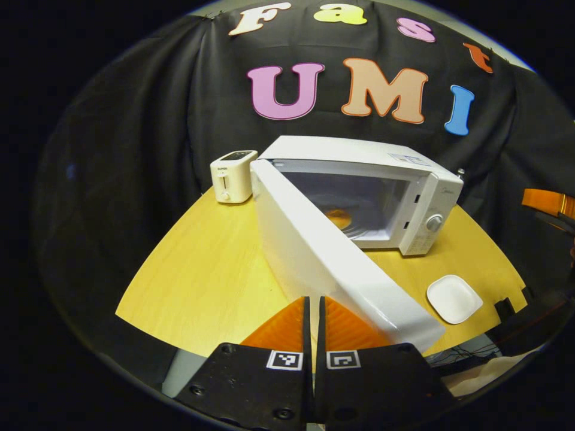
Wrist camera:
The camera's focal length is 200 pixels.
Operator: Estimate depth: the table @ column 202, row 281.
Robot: 366 mm.
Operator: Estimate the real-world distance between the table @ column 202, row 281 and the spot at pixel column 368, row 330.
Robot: 375 mm.
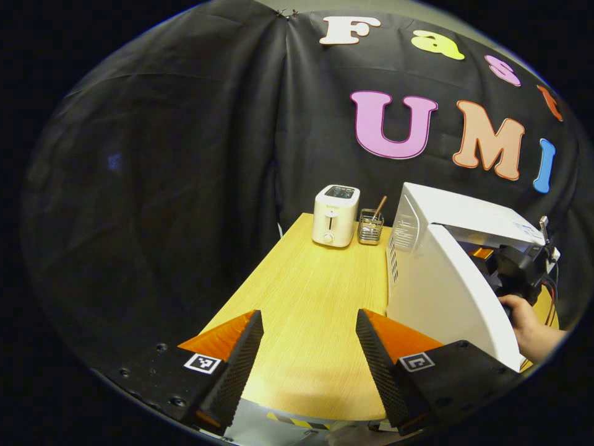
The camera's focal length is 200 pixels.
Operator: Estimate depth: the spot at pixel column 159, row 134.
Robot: 341 mm.
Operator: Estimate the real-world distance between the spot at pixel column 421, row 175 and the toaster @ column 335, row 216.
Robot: 397 mm.
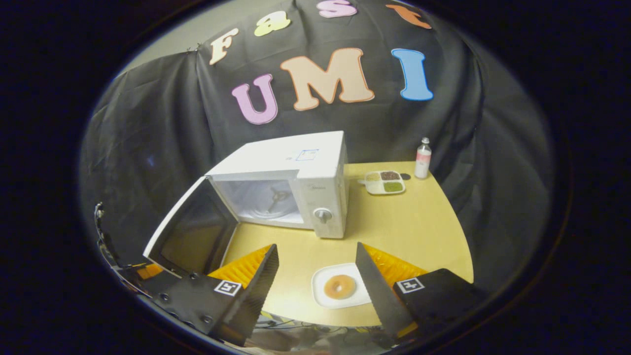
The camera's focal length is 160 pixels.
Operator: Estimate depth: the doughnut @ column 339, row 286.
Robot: 283 mm.
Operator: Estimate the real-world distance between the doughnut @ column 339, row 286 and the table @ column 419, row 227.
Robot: 300 mm.
